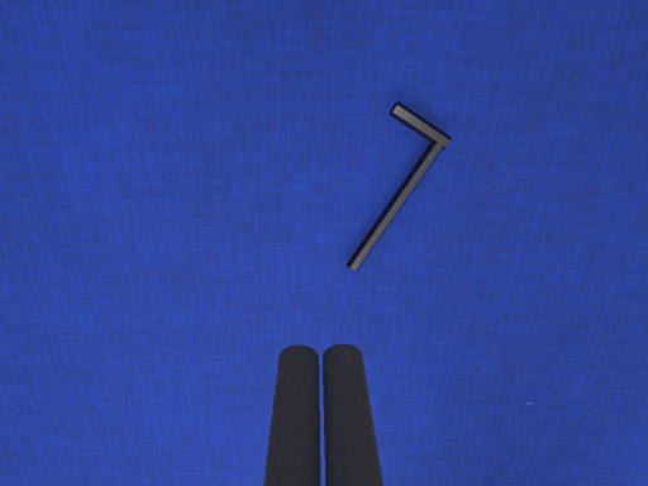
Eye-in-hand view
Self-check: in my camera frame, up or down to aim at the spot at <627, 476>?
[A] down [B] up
[A] down

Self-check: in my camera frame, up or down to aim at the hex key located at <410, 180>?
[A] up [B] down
[A] up

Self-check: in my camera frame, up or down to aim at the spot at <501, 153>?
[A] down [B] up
[B] up

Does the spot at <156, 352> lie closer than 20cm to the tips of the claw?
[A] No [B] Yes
[B] Yes

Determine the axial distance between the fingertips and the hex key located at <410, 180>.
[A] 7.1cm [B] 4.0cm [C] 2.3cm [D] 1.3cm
[A] 7.1cm

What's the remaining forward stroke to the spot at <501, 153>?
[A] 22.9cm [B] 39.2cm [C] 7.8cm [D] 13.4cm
[C] 7.8cm

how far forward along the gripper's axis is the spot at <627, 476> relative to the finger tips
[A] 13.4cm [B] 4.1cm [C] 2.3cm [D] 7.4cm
[D] 7.4cm

